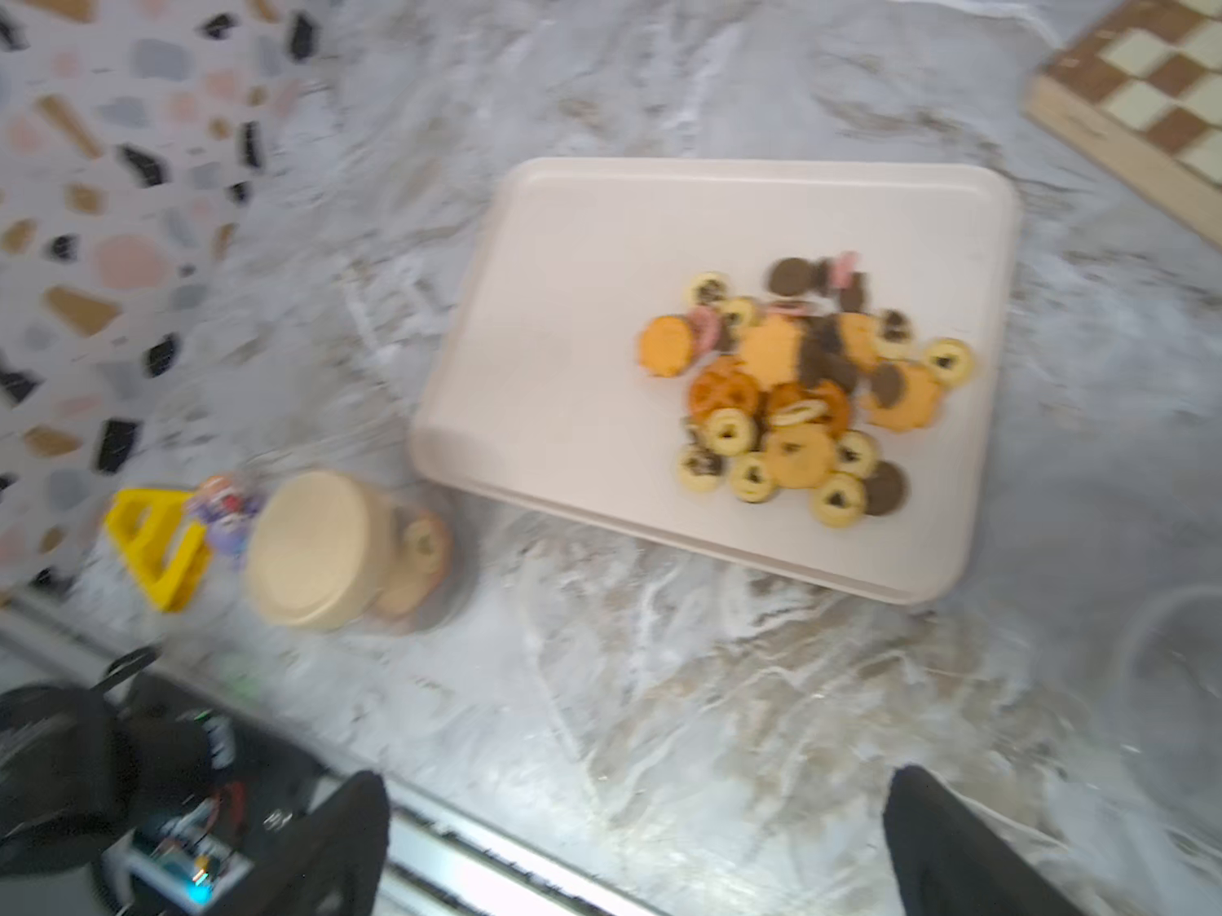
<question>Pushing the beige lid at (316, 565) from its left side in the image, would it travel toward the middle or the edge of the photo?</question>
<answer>the middle</answer>
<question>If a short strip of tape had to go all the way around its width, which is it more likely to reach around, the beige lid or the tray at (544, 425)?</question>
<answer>the beige lid</answer>
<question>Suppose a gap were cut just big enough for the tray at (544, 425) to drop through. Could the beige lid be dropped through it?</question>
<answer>yes</answer>
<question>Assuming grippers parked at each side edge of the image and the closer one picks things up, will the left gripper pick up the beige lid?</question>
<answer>yes</answer>
